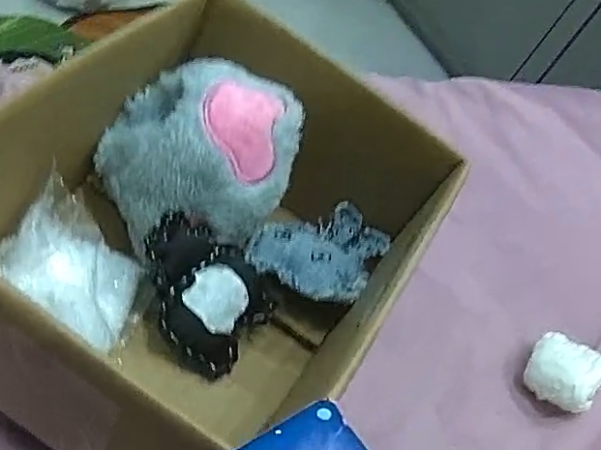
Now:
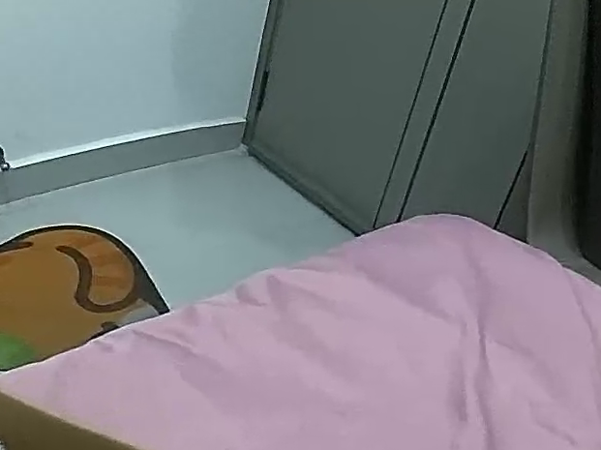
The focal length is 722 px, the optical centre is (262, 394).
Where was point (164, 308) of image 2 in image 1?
hidden
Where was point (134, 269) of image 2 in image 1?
hidden
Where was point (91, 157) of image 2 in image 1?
out of view
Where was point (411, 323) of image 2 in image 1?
[594, 169]
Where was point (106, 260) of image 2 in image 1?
hidden
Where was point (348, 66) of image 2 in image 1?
out of view
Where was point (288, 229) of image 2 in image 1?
hidden
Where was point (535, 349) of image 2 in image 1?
out of view
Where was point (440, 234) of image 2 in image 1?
out of view
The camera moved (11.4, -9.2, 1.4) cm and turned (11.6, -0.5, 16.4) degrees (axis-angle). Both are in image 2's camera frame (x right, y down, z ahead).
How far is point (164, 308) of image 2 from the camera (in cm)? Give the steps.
In image 1: hidden, so can't triangulate
Estimated depth ≈ 122.7 cm
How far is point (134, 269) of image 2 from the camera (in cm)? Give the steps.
In image 1: hidden, so can't triangulate
Estimated depth ≈ 128.9 cm
